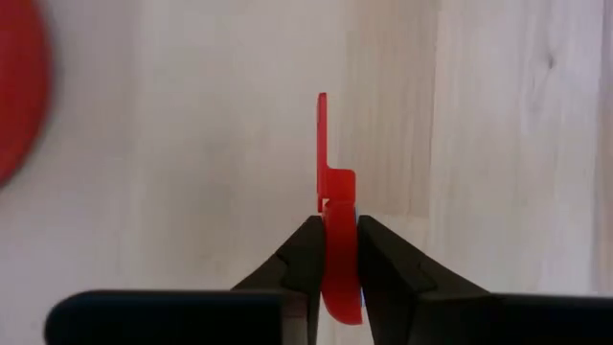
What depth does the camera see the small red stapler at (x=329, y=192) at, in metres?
approximately 0.105m

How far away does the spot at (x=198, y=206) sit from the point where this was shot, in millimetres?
approximately 142mm

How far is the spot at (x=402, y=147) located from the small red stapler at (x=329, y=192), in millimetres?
approximately 66mm

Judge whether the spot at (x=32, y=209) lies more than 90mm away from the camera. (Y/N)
Y

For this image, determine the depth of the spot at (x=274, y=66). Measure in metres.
approximately 0.147m

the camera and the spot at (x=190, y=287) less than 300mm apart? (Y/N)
Y

